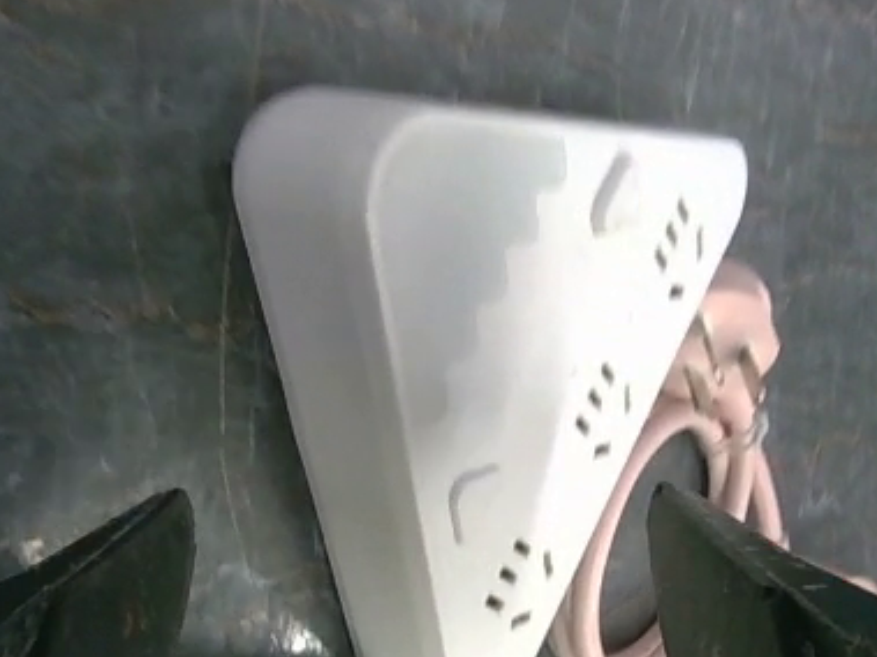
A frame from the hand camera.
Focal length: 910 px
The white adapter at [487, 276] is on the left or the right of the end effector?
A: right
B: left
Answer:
A: right
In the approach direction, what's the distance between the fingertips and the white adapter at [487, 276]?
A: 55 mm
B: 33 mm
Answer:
B: 33 mm
